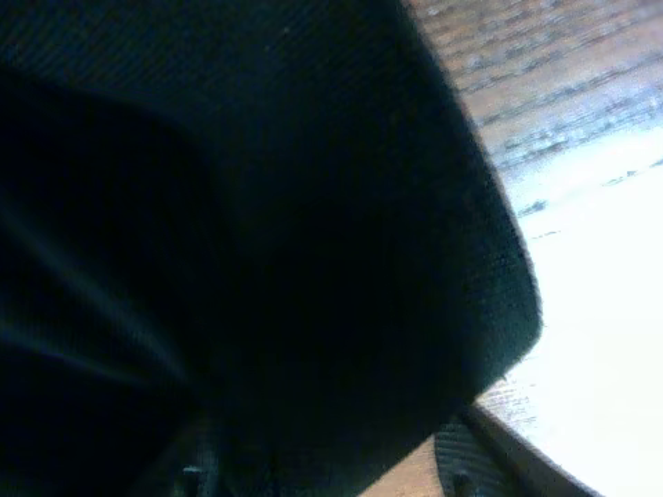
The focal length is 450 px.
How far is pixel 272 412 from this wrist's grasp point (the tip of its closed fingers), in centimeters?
1.3

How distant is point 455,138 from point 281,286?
0.138 feet

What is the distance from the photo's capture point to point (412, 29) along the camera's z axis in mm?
70

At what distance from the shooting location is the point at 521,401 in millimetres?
105

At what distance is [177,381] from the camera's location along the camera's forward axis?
0.10m

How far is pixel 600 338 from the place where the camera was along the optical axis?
0.322 ft

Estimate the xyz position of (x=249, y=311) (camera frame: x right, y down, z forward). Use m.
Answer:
(-0.017, 0.013, 0.091)

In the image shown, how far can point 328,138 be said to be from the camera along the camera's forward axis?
3.01 inches

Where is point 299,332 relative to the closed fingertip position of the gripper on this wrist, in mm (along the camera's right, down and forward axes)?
(-5, -17, -3)

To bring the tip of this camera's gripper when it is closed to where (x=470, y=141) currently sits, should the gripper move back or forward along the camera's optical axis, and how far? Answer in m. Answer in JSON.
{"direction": "back", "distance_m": 0.018}

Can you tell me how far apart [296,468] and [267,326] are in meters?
0.04

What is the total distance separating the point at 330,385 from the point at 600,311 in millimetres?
59

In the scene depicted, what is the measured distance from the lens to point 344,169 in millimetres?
78

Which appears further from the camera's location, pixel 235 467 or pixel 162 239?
pixel 235 467

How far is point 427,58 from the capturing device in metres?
0.07

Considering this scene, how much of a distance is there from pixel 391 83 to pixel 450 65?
0.44 inches

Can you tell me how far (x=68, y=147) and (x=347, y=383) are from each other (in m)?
0.07

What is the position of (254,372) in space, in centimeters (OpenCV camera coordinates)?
(-1.7, 2.7, 9.6)

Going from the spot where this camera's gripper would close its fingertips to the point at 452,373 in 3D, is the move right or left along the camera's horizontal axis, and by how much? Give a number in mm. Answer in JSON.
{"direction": "right", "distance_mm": 28}

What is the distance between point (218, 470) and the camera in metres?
0.11

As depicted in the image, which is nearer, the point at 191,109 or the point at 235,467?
the point at 191,109

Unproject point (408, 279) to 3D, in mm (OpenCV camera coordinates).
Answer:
(15, 6, 87)

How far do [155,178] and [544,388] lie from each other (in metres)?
0.10

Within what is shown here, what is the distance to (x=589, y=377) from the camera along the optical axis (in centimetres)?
10.2

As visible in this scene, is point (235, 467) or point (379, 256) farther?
point (235, 467)
